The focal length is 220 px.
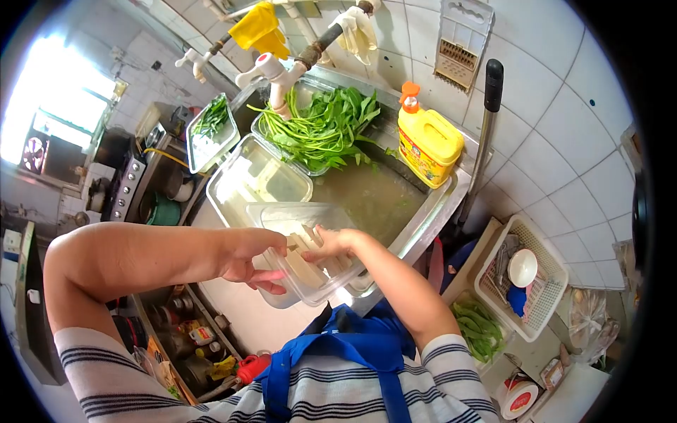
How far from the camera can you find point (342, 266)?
47.3 centimetres

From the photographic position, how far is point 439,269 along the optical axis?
61.0cm

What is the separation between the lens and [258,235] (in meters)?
0.237

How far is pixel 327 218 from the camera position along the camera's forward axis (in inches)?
21.85

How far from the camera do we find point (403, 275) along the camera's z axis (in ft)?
1.035

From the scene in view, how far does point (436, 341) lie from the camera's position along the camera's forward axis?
0.238m

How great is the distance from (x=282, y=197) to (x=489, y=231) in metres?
0.750

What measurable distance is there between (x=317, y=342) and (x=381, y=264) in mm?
163

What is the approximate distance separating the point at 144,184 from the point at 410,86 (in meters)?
1.633

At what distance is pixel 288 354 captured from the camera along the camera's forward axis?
239 mm

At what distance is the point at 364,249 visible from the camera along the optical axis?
0.356 metres

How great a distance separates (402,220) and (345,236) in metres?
0.341

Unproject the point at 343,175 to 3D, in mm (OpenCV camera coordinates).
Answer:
(82, -157, 722)

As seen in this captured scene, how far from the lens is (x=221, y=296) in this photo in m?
1.655

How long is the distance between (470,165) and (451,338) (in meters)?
0.404

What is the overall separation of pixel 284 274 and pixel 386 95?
490mm

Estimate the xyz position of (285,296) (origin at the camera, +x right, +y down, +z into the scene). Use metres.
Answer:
(-0.051, 0.116, 0.318)

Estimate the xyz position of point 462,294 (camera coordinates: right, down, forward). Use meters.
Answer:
(0.509, 0.257, 0.613)
